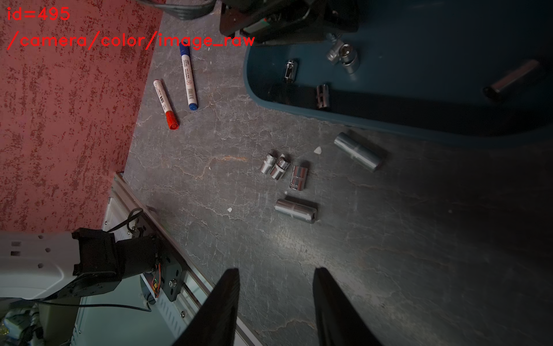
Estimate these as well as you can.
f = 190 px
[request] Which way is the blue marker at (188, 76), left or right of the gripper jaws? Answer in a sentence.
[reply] Aligning the TCP with the blue marker at (188, 76) requires a shift to the left.
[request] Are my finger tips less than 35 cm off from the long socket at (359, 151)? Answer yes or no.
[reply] Yes.
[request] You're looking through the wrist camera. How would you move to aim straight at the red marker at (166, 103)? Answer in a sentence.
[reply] In the wrist camera view, aligning the jaws with the red marker at (166, 103) takes a move of 22.9 cm left and 2.2 cm up.
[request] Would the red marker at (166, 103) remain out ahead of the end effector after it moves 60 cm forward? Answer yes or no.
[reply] No.
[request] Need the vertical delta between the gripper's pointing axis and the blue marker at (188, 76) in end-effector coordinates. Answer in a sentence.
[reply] In the gripper's frame, the blue marker at (188, 76) sits relative to its pointing line, up or down, at 7.1 cm up.
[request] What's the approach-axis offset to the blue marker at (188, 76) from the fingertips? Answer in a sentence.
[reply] For the fingertips to be even with the blue marker at (188, 76), the arm must advance 34.5 cm.
